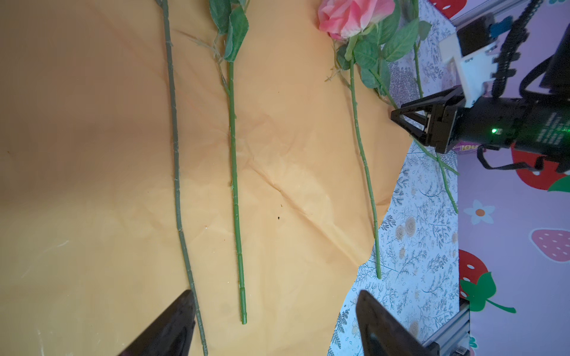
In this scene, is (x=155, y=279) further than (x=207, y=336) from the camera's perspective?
No

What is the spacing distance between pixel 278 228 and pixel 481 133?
270mm

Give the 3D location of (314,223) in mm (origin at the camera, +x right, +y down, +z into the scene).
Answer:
(51, 48, 271)

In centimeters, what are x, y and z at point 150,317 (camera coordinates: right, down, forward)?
(-11.3, 10.9, 17.6)

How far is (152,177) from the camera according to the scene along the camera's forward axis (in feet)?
0.582

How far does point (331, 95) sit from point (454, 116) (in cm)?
15.5

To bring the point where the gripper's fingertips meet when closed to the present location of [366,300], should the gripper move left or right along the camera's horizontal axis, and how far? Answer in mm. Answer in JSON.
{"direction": "right", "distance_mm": 39}

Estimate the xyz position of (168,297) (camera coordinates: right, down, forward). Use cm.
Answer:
(-10.1, 9.6, 18.3)

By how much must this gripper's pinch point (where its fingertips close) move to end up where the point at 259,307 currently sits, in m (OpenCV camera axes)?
(-0.020, 0.080, 0.136)

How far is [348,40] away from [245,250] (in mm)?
310

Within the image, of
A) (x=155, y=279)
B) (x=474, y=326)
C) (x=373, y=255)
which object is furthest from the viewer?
(x=474, y=326)

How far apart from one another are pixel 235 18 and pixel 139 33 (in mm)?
88

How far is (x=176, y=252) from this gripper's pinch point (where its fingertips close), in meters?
0.132

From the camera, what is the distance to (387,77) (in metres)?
0.344

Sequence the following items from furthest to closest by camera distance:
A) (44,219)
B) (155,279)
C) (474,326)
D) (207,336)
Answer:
(474,326), (207,336), (155,279), (44,219)

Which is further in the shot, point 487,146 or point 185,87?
point 487,146

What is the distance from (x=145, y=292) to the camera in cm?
17.5

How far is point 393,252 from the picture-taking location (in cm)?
36.8

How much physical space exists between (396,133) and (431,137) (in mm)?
108

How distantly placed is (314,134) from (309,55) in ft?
0.329

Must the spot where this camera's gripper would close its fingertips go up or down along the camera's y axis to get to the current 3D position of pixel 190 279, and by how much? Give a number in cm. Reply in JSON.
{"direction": "down", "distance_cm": 3.3}

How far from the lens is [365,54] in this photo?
29.6 centimetres

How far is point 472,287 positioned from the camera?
21.39 inches

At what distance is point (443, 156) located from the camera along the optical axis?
47.8 centimetres

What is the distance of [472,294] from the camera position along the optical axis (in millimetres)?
544

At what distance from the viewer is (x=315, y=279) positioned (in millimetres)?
272

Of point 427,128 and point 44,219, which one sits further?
point 427,128
